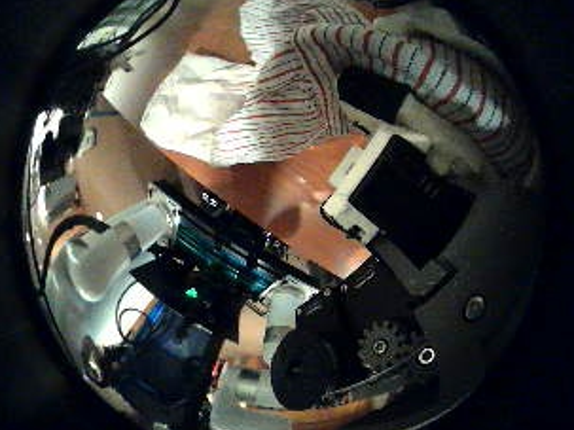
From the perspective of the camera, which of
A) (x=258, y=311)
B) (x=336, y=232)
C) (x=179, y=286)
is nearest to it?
(x=336, y=232)

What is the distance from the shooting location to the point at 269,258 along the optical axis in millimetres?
391

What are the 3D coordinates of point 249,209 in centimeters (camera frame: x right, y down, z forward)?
(-6.7, -1.0, 24.9)

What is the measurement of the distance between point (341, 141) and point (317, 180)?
0.072 meters

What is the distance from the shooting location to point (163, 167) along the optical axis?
95.0cm

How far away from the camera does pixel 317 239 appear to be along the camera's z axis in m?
0.265

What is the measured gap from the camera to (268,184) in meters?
0.227

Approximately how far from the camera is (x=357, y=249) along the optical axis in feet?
0.878

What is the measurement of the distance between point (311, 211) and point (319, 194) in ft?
0.105

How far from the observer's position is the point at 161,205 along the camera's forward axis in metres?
0.311

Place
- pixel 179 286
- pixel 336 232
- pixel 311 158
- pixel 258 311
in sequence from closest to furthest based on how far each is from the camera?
pixel 311 158 < pixel 336 232 < pixel 179 286 < pixel 258 311

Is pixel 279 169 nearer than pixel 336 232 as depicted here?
Yes

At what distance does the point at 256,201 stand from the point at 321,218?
115mm

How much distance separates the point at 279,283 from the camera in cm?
39.3

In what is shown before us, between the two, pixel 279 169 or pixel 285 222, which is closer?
pixel 279 169

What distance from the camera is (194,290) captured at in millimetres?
377

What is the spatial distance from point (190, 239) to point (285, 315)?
0.335 metres

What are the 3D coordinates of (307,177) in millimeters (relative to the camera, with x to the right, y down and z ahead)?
(33, -59, 216)

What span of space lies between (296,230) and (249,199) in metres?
0.100

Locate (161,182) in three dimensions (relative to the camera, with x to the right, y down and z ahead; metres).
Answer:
(-0.368, -0.090, 0.325)

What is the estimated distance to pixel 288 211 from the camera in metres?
0.244

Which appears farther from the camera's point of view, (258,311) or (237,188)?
(258,311)

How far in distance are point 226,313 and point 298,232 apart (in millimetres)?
366
